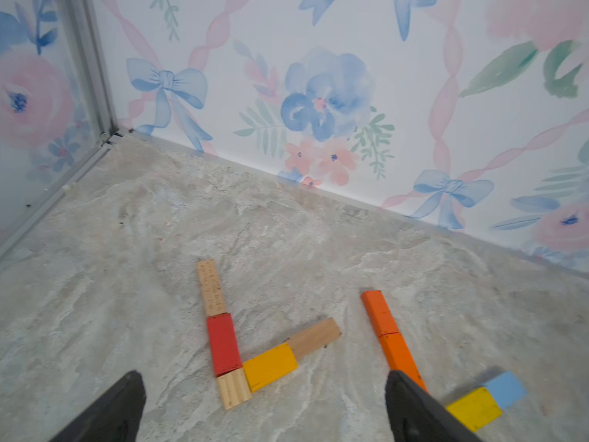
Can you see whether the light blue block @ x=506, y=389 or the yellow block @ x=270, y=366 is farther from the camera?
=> The light blue block lies farther out.
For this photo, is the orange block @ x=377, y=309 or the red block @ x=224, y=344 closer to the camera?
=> It looks like the red block is nearer.
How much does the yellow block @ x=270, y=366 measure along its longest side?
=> I make the yellow block @ x=270, y=366 about 5.9 cm.
